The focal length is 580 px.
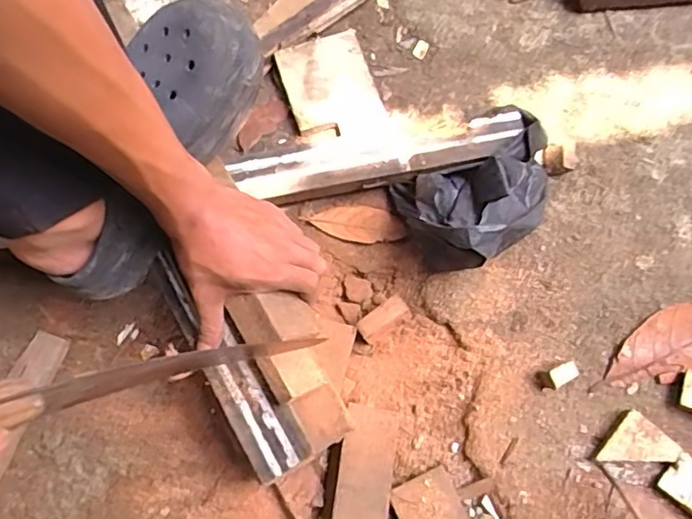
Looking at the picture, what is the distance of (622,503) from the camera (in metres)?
0.535

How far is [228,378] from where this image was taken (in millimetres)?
489

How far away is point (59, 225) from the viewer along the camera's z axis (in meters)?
0.422

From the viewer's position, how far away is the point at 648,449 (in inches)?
21.12

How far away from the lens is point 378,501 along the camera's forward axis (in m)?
0.539

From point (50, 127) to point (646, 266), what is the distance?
564 millimetres

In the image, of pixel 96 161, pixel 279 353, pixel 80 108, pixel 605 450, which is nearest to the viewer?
pixel 80 108

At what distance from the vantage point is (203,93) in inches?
17.44

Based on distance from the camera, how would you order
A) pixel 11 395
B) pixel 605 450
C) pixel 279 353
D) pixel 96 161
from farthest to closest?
pixel 605 450
pixel 279 353
pixel 96 161
pixel 11 395

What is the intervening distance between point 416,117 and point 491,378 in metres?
0.310

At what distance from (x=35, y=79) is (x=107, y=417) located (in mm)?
399

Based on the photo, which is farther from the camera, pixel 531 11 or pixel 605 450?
pixel 531 11

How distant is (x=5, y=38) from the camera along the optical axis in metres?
0.264

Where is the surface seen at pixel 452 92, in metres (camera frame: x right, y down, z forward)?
(0.126, -0.198, 0.689)

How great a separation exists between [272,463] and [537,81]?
20.78 inches

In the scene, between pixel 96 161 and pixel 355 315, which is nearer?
pixel 96 161

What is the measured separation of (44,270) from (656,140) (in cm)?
64.2

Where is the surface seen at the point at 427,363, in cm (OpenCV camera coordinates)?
(8.5, 10.8, 60.5)

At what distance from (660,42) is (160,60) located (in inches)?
23.42

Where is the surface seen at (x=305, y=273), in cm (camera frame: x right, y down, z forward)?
(-3.4, 1.1, 48.2)

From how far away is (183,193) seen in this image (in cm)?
41.4

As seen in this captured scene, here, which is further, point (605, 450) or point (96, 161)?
point (605, 450)

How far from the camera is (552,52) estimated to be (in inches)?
27.76
